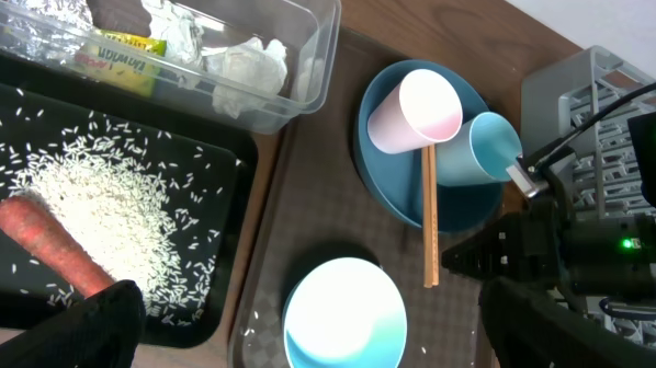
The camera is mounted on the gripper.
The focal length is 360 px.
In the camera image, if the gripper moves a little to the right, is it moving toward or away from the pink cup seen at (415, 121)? Toward.
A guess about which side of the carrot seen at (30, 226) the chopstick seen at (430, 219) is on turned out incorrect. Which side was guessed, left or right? Left.
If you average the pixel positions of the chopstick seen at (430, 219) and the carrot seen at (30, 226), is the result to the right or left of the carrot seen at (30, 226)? Right.
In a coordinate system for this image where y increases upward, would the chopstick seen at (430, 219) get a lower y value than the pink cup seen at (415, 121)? Yes.
